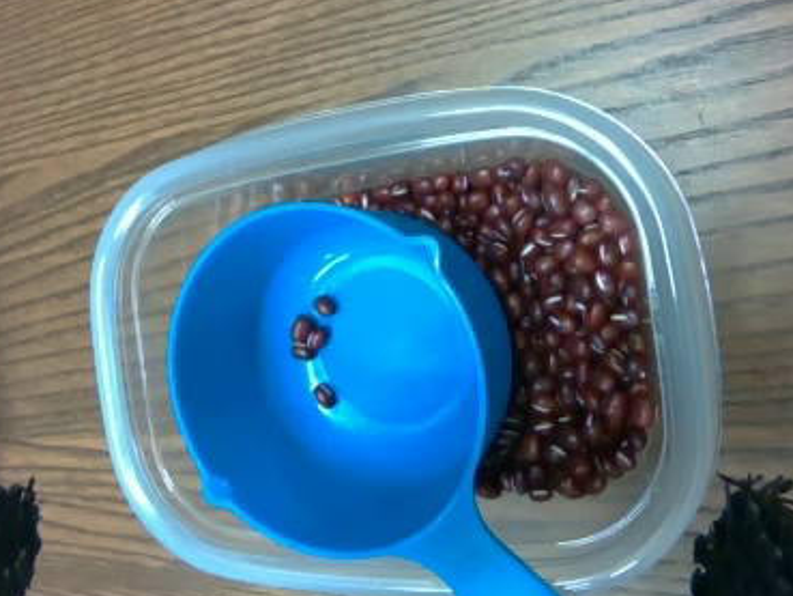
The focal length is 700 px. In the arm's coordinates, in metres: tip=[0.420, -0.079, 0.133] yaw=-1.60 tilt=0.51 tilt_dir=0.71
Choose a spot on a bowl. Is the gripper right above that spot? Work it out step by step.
Bowl: pixel (594, 538)
Where the gripper would land: (485, 408)
Offset right in the image ≈ 0.023 m
Offset up in the image ≈ -0.029 m
Image right, in the arm's axes = (cos(yaw), sin(yaw)) = (cos(-1.60), sin(-1.60)) = (-0.029, -1.000)
Image up, in the arm's axes = (-sin(yaw), cos(yaw)) = (1.000, -0.029)
Move = offset right × image right + offset up × image up = 0.023 × (-0.029, -1.000) + (-0.029) × (1.000, -0.029) = (-0.030, -0.022) m
New position = tip + move = (0.420, -0.079) + (-0.030, -0.022) = (0.390, -0.101) m
Length of the move = √((-0.030)² + (-0.022)²) = 0.037 m
Lined up (within 0.02 m)? 0.037 ≥ 0.02, so no
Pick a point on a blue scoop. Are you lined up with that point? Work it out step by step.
Blue scoop: pixel (347, 476)
Where the gripper would land: (485, 408)
Offset right in the image ≈ -0.045 m
Offset up in the image ≈ -0.030 m
Image right, in the arm's axes = (cos(yaw), sin(yaw)) = (cos(-1.60), sin(-1.60)) = (-0.029, -1.000)
Image up, in the arm's axes = (-sin(yaw), cos(yaw)) = (1.000, -0.029)
Move = offset right × image right + offset up × image up = -0.045 × (-0.029, -1.000) + (-0.030) × (1.000, -0.029) = (-0.029, 0.046) m
New position = tip + move = (0.420, -0.079) + (-0.029, 0.046) = (0.391, -0.033) m
Length of the move = √((-0.029)² + 0.046²) = 0.054 m
Lined up (within 0.02 m)? 0.054 ≥ 0.02, so no
